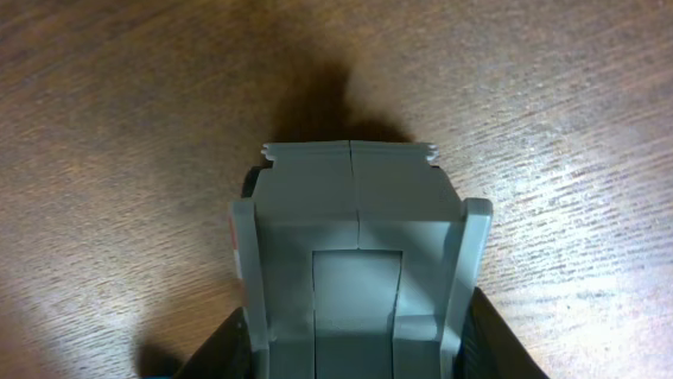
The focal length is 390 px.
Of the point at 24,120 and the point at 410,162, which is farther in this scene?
the point at 24,120

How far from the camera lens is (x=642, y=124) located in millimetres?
131

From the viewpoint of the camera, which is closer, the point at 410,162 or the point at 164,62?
the point at 410,162

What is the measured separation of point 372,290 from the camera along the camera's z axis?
0.266 ft

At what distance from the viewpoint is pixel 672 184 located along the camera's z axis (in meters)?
0.14

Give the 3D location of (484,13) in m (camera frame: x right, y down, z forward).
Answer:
(0.043, -0.051, 0.112)

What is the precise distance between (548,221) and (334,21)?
0.356 ft

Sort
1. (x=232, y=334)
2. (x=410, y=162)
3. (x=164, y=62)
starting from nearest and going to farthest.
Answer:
(x=232, y=334)
(x=410, y=162)
(x=164, y=62)

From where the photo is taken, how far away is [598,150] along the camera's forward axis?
135 mm

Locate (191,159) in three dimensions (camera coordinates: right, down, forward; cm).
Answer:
(-5.0, -1.0, 13.1)

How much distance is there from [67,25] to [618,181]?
0.622 feet

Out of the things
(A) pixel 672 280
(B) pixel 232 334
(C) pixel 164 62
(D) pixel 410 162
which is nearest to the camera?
(B) pixel 232 334

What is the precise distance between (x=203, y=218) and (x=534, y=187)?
122mm

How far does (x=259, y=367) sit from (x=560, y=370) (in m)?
0.18

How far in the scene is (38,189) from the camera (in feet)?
0.44

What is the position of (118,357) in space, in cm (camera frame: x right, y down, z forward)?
(-10.5, 8.0, 18.0)

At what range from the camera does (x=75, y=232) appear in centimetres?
14.4

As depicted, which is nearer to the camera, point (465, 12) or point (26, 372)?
point (465, 12)

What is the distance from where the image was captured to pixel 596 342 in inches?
7.27

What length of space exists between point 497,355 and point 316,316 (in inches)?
1.42

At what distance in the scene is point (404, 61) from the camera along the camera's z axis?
0.12 metres

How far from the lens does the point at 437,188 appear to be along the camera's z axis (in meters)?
0.09

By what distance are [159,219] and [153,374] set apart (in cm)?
9.5
